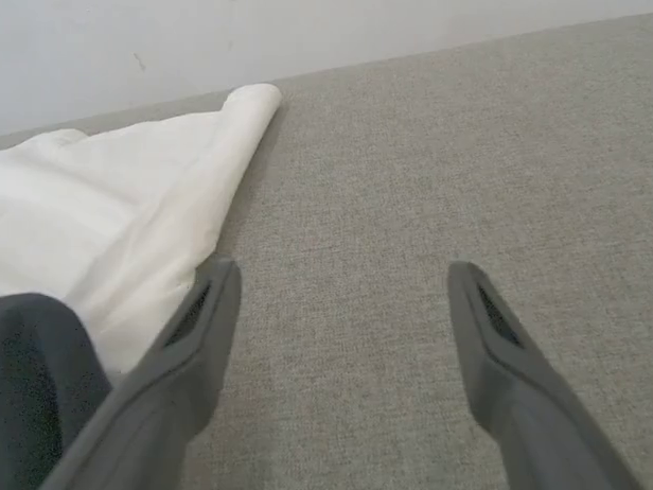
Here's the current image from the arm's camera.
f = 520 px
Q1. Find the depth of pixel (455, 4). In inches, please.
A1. Pixel (455, 4) is at a depth of 21.2 inches.

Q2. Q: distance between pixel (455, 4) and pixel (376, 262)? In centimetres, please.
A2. Measured in 3D, the distance from pixel (455, 4) to pixel (376, 262) is 42.0 centimetres.

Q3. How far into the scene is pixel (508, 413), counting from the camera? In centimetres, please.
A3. The depth of pixel (508, 413) is 8.0 centimetres.

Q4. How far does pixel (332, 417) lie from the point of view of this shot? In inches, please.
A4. From where the picture was taken, pixel (332, 417) is about 7.3 inches away.

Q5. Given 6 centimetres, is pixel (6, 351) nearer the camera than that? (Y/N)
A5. N

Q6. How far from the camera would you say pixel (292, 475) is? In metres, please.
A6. The distance between the lens and pixel (292, 475) is 0.175 metres.

